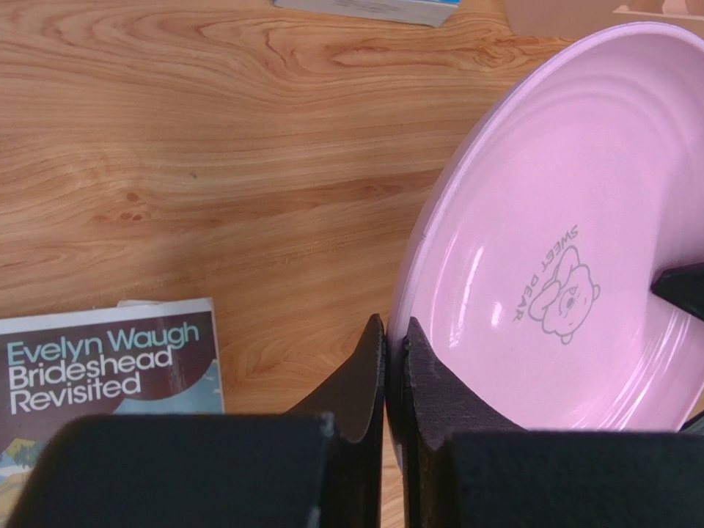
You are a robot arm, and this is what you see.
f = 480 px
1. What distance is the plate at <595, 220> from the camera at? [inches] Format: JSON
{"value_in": 7.2}
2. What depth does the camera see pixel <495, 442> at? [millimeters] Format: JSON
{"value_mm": 33}
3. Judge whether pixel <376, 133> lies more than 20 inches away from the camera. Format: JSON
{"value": false}
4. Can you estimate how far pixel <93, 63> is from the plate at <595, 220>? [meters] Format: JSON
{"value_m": 0.265}
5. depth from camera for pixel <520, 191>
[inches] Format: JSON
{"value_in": 6.3}
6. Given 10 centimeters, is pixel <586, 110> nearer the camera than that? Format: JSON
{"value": false}
